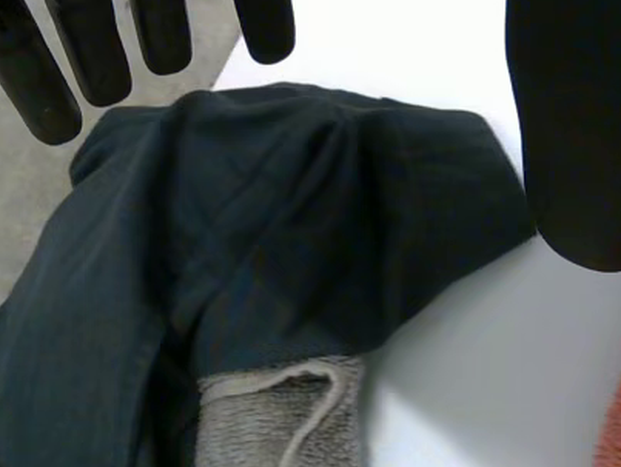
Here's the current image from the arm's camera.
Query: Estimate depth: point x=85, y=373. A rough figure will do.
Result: Around 231 mm.
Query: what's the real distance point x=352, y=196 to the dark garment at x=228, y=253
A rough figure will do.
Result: I'd say 52 mm.
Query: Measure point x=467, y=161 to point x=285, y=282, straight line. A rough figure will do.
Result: approx 76 mm
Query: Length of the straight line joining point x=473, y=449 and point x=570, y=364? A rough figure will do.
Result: Roughly 38 mm.
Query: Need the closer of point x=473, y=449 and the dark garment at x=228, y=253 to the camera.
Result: It's point x=473, y=449.
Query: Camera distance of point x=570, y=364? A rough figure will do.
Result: Somewhere near 177 mm.
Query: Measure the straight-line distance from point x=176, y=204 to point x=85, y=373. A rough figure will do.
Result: About 76 mm.
